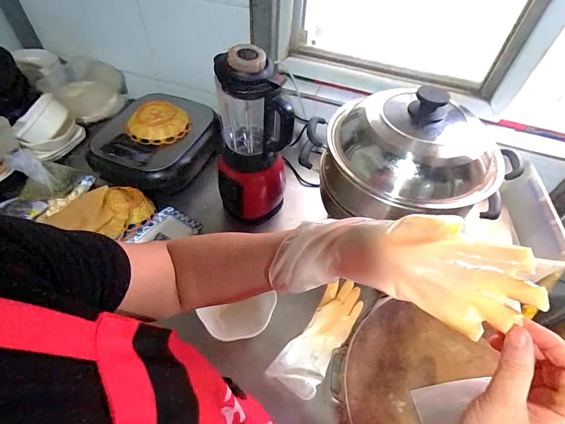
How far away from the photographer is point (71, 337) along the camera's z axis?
224 mm

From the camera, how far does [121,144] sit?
2.930ft

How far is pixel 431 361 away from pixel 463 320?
0.430m

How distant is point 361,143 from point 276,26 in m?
0.488

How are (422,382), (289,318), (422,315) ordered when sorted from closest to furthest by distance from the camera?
(422,382), (422,315), (289,318)

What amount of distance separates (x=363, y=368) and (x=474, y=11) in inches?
50.63

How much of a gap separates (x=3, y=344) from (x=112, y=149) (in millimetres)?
806

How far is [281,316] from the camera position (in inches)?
30.23

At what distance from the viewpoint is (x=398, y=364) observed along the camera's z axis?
24.57 inches

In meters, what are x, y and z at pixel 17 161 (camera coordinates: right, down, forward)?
(-0.679, -0.128, 0.815)

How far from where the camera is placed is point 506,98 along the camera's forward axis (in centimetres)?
87.9

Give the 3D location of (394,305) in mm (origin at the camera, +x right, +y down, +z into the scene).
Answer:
(242, 202, 689)

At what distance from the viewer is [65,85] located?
120.7 cm

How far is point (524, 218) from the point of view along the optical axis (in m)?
0.889

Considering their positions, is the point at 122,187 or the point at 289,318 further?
the point at 122,187

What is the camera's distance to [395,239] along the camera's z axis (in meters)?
0.281

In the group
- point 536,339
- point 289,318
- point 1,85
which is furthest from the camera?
point 1,85

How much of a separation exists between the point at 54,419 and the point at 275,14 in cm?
93.1

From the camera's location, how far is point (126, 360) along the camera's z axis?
257 mm

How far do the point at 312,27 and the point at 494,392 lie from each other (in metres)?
1.050

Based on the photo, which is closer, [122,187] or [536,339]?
[536,339]

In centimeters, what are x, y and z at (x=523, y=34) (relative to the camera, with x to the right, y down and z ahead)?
(58.9, -43.3, 77.8)
